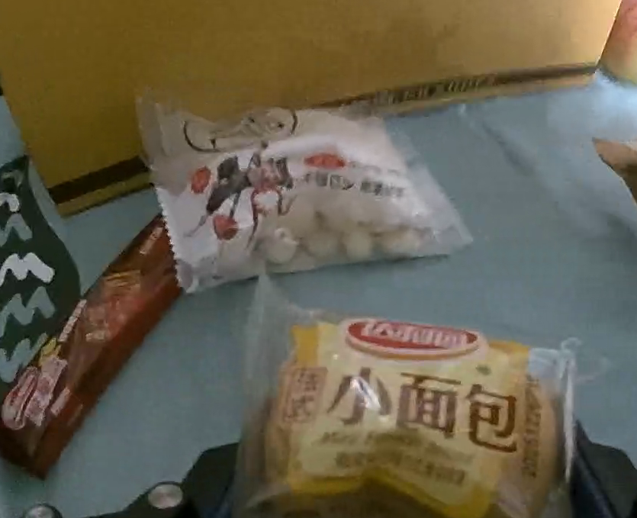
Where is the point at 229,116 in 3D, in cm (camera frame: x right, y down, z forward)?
(-4.0, -6.1, 19.4)

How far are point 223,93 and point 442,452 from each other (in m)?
0.163

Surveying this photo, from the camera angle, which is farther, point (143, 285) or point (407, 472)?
point (143, 285)

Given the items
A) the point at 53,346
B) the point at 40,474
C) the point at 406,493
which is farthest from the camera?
the point at 53,346

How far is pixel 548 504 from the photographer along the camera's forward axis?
2.87 inches

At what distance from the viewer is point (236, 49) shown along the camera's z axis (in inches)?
6.80

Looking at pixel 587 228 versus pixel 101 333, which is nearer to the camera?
pixel 101 333

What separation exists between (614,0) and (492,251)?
189 millimetres

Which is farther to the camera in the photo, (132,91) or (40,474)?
(132,91)

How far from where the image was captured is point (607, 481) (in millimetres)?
67

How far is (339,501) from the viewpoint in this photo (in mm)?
74

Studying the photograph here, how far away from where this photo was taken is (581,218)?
0.180 m

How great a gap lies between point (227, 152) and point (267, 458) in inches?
3.94

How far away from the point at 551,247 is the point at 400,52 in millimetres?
111

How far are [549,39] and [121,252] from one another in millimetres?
242

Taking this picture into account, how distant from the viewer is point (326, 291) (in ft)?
0.535

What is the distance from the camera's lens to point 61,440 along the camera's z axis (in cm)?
12.8

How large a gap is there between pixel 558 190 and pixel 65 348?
21.0 centimetres

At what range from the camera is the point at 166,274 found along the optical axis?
158 millimetres

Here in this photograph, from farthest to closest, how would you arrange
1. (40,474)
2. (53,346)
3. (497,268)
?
(497,268) > (53,346) > (40,474)

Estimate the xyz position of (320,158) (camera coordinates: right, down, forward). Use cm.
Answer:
(0.0, -3.3, 15.3)

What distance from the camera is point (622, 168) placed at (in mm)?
161

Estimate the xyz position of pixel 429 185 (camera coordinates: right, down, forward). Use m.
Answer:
(0.043, -0.029, 0.179)
